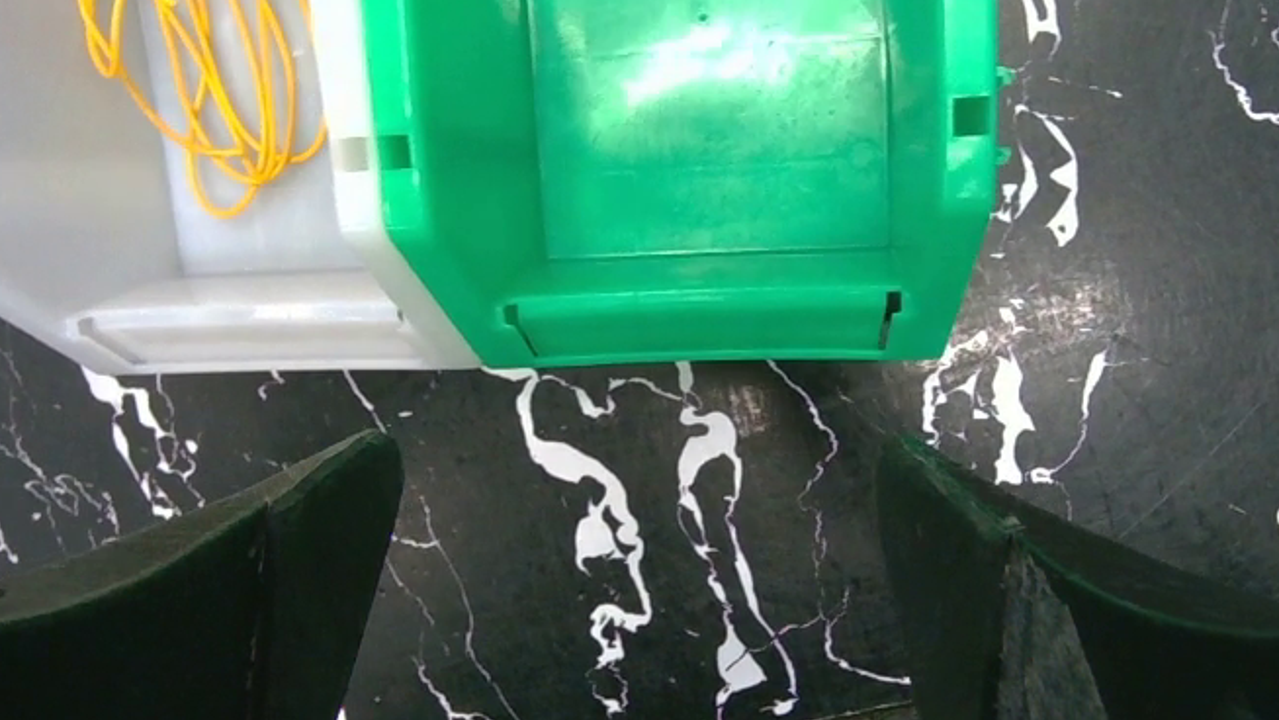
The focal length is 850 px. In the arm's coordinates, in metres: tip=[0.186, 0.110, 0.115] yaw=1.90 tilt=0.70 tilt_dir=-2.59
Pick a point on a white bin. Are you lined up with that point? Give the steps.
White bin: pixel (44, 216)
Going straight down, the gripper lands at: (692, 367)
Error right in the image ≈ -0.168 m
Error up in the image ≈ 0.038 m
Image right, in the arm's axes = (cos(yaw), sin(yaw)) = (cos(1.90), sin(1.90)) = (-0.323, 0.946)
Image up, in the arm's axes = (-sin(yaw), cos(yaw)) = (-0.946, -0.323)
Move = error right * image right + error up * image up = -0.168 * (-0.323, 0.946) + 0.038 * (-0.946, -0.323) = (0.018, -0.171) m
Target = tip + move = (0.186, 0.110) + (0.018, -0.171) = (0.204, -0.061) m
Distance to move = sqrt(0.018^2 + (-0.171)^2) = 0.172 m
Lined up (within 0.02 m)? 0.172 >= 0.02, so no
